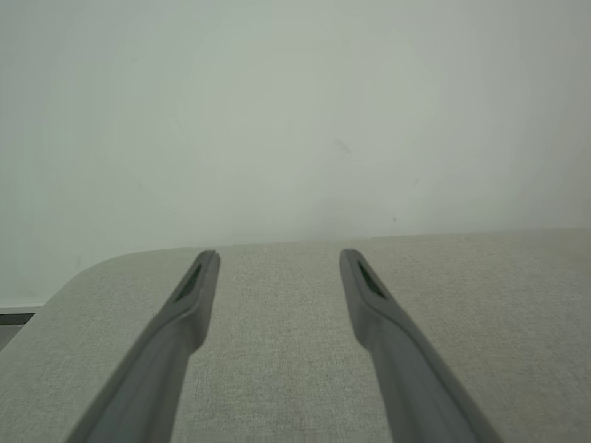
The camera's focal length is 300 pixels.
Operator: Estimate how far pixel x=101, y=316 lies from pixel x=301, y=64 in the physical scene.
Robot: approximately 499 mm
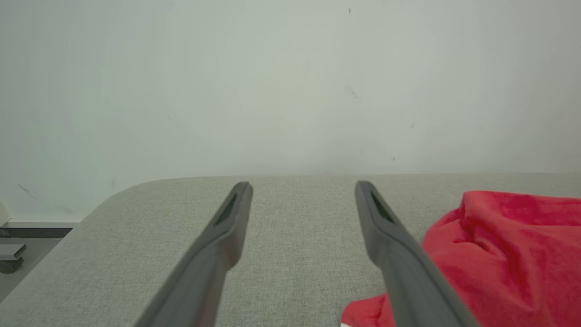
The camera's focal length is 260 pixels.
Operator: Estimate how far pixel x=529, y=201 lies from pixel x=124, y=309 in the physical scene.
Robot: approximately 362 mm
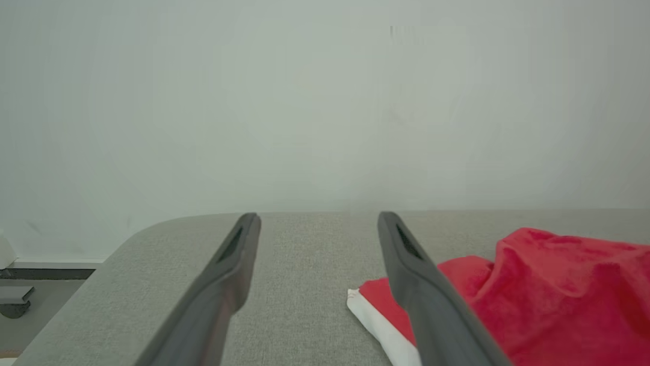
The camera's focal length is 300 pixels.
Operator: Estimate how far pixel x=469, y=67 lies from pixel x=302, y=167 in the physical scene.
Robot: approximately 384 mm
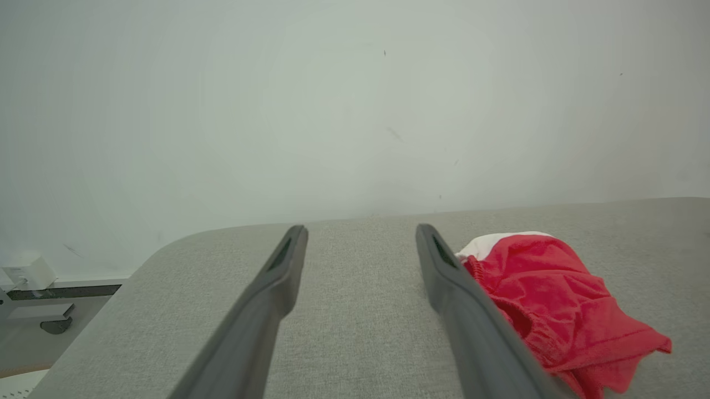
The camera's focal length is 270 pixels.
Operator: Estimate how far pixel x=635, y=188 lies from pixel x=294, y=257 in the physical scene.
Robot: approximately 1064 mm
